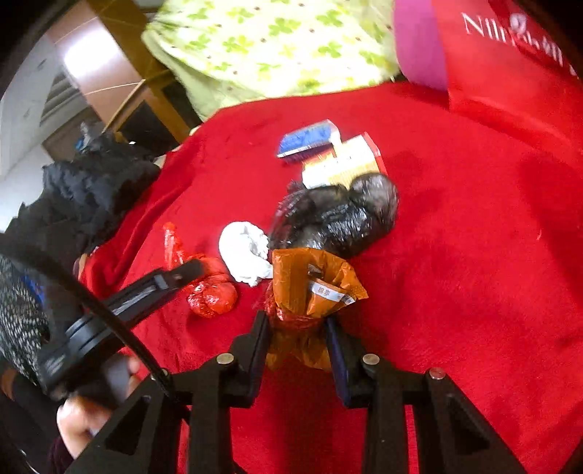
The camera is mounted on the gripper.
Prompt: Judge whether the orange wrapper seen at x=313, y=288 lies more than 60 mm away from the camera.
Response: Yes.

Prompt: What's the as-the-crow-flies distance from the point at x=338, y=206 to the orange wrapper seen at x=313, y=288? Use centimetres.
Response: 8.0 cm.

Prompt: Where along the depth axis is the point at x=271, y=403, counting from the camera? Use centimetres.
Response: 15.5 cm.

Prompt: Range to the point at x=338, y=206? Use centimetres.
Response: 16.2 cm.

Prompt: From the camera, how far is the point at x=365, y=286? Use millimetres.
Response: 175 mm.

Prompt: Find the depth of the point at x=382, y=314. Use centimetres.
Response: 15.7 cm.

